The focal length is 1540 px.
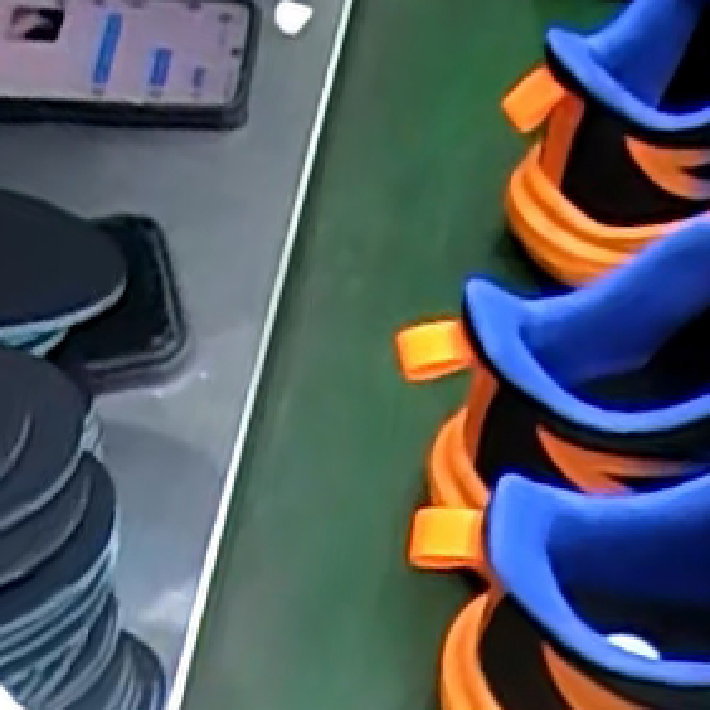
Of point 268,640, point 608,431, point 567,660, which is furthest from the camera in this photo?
point 268,640

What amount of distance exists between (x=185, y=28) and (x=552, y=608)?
0.39m

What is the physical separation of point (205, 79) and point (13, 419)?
10.87 inches

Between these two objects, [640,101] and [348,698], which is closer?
[348,698]

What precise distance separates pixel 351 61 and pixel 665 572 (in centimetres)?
33.8

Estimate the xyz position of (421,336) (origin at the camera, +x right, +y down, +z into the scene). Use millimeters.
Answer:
(22, -6, 494)

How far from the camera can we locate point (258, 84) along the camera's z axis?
2.377ft

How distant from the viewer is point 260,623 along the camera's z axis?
55.0 centimetres

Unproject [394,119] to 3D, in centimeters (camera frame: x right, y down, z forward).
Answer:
(1.8, -10.9, 72.0)

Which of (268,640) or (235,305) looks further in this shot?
(235,305)

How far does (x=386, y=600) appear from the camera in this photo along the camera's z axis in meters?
0.54

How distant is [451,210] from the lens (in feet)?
2.29

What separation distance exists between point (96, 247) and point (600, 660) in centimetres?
21.3

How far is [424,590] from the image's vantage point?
21.14 inches

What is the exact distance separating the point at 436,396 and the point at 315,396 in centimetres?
4.9

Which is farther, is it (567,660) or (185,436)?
(185,436)

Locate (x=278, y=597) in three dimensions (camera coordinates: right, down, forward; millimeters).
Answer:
(-28, 88, 555)

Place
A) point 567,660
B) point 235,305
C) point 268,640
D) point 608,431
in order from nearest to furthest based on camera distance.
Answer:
point 567,660 → point 608,431 → point 268,640 → point 235,305

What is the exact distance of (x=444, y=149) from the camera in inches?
28.20

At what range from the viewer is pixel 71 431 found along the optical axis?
1.523ft

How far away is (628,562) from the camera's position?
0.49 m

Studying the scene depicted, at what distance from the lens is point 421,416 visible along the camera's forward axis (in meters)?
0.61

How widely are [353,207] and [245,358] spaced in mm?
109
